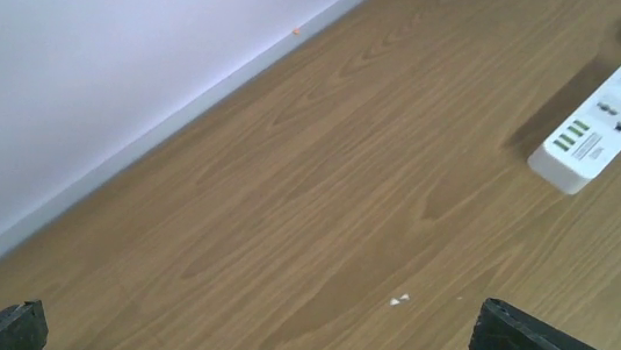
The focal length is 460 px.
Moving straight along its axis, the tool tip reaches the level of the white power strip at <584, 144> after 12 in.
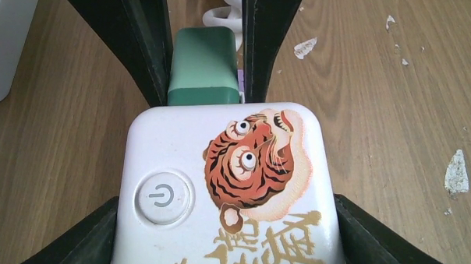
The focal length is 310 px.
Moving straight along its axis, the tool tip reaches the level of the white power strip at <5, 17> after 5 in.
